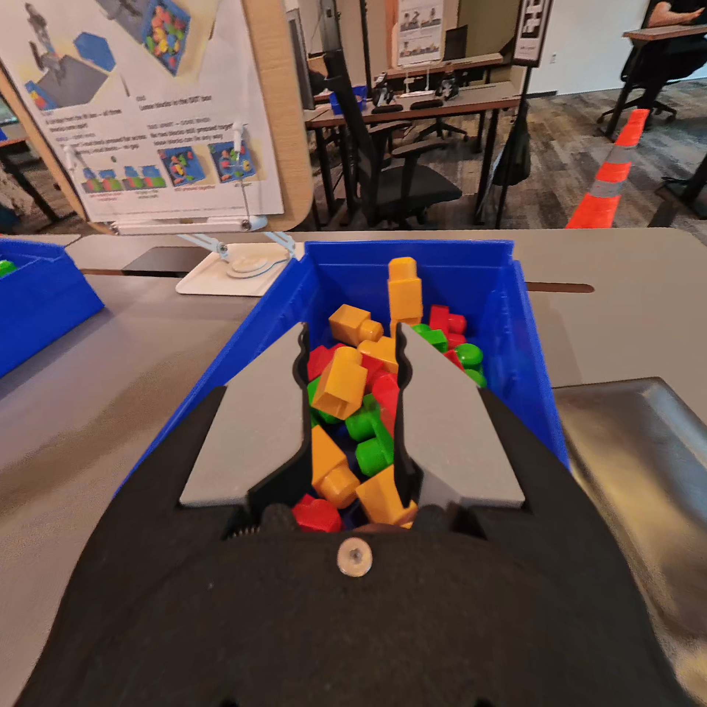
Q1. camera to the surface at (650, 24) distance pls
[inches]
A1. 109.8

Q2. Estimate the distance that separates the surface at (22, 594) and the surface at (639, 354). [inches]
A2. 22.0

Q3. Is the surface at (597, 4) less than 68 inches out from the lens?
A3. No.

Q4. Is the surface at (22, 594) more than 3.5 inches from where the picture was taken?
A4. Yes.

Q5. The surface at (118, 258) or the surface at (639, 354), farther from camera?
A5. surface at (118, 258)

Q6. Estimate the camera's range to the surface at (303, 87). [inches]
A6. 53.0

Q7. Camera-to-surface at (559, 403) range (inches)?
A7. 10.4

